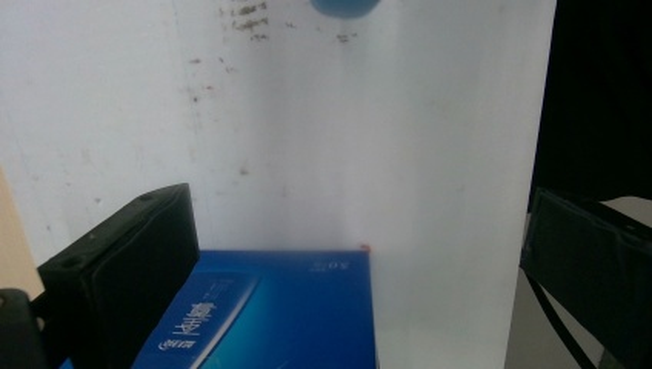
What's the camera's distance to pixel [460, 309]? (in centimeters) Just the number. 33.4
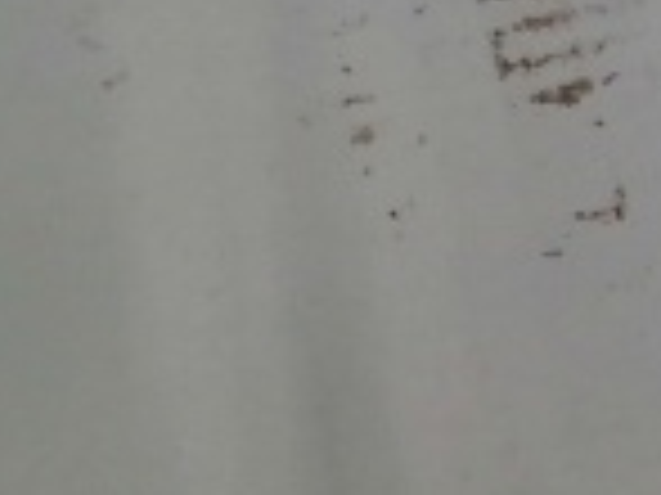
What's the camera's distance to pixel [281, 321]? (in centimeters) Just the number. 24.5
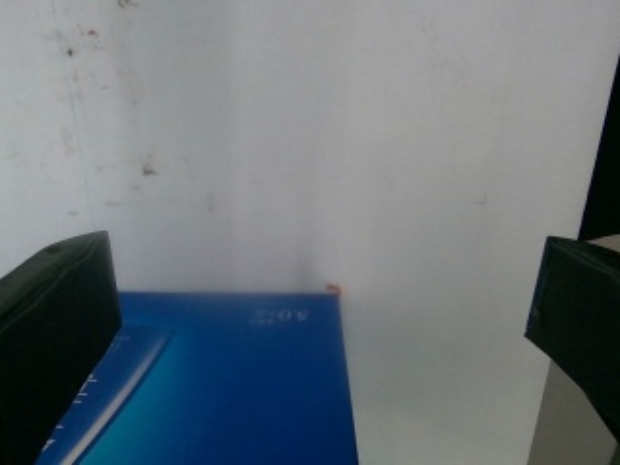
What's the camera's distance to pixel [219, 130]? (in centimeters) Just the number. 23.8
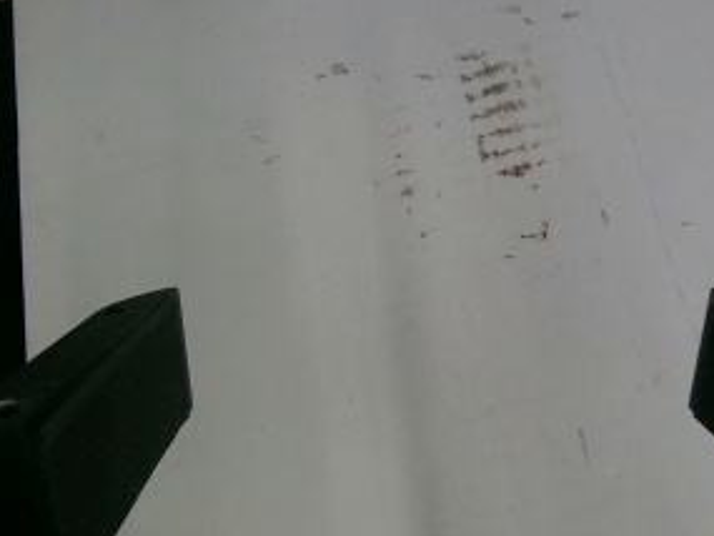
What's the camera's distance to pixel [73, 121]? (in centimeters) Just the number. 28.1
